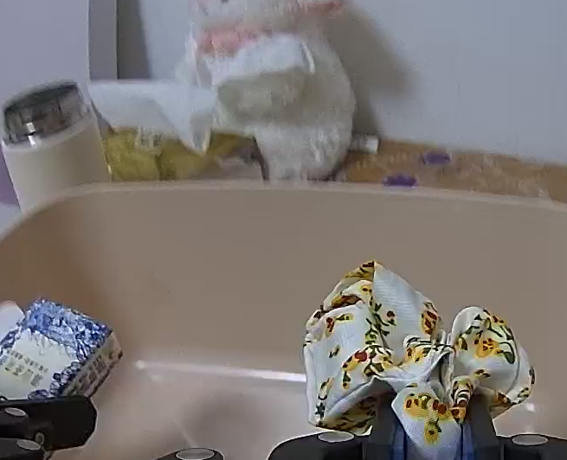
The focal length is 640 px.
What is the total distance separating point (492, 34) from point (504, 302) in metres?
0.313

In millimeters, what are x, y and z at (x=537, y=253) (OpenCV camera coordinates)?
(112, 10, 272)

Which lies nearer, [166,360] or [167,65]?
[166,360]

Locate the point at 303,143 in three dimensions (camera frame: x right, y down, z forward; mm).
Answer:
(16, -72, 537)

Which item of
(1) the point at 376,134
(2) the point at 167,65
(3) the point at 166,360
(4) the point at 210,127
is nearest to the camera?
(3) the point at 166,360

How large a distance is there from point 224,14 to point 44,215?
255 millimetres

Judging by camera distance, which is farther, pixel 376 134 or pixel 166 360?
pixel 376 134

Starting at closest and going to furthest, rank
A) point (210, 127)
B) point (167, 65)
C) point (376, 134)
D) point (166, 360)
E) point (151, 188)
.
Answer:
point (151, 188) < point (166, 360) < point (210, 127) < point (376, 134) < point (167, 65)

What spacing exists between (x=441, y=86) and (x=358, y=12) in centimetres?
10.3

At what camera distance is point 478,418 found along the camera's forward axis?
4.41 inches

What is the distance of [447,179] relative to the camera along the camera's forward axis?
54.1cm

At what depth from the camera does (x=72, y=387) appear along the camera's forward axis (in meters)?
0.223

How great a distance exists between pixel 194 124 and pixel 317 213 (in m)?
0.206

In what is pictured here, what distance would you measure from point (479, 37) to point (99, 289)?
372 millimetres

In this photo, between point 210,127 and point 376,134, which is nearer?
point 210,127

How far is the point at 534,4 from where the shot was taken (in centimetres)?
48.4

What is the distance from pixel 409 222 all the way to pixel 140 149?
0.910 ft

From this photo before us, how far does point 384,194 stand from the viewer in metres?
0.290

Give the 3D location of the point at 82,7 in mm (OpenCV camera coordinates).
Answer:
(-225, -236, 646)

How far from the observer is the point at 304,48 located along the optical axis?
51.4 centimetres

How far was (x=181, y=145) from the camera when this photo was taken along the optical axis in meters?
0.490

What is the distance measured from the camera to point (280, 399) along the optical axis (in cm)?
34.7

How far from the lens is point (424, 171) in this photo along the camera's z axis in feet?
1.833
